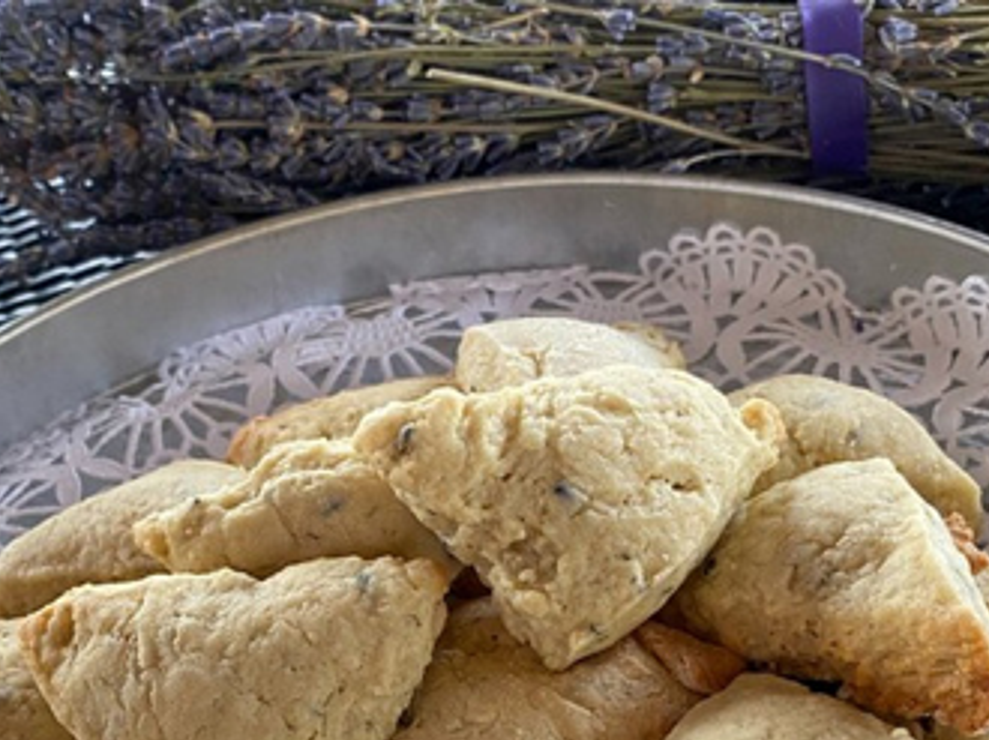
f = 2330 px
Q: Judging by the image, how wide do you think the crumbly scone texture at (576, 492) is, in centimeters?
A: It's about 7.1 cm across.
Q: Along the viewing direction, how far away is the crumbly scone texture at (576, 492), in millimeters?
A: Approximately 460 mm.
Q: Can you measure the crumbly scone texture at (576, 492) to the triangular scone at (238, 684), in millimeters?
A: approx 77 mm
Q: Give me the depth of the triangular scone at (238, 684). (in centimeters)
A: Looks like 46.4 cm.
